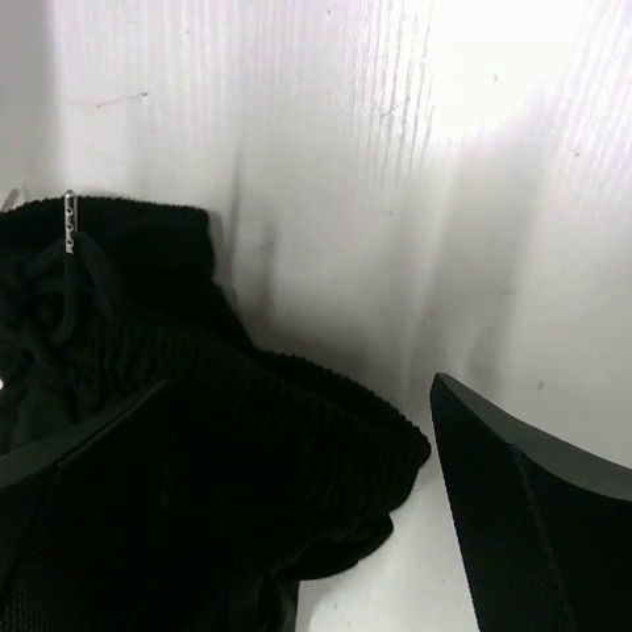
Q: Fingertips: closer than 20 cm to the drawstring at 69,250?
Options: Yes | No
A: Yes
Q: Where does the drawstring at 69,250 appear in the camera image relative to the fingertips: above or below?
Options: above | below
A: above
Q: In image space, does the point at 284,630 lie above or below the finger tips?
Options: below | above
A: below
